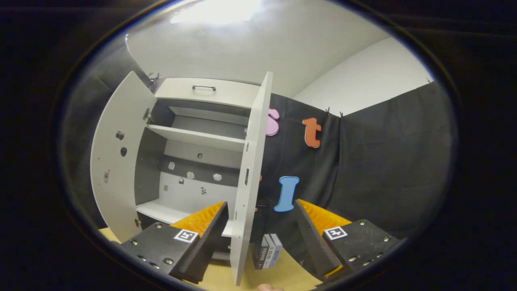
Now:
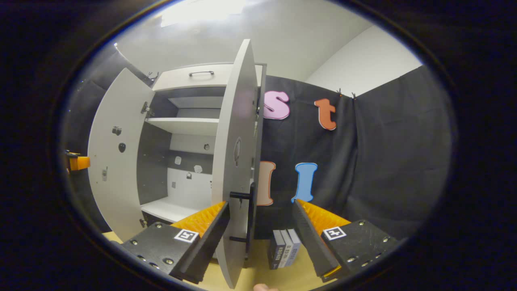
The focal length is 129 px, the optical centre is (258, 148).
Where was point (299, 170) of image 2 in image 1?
[283, 182]
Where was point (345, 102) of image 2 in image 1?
[332, 121]
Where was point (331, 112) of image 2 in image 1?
[317, 131]
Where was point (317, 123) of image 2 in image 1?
[303, 141]
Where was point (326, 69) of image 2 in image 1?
[319, 86]
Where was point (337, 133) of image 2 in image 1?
[320, 150]
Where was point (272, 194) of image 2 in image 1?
[258, 202]
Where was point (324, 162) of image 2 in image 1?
[306, 176]
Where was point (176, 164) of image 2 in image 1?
[170, 169]
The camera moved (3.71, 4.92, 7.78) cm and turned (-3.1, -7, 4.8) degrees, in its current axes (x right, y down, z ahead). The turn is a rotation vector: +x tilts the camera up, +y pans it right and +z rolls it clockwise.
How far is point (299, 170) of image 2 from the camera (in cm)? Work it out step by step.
In image 1: (283, 182)
Lens distortion: too large to triangulate
Depth ≈ 79.6 cm
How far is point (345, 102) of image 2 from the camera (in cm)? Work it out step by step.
In image 1: (332, 121)
Lens distortion: too large to triangulate
Depth ≈ 82.5 cm
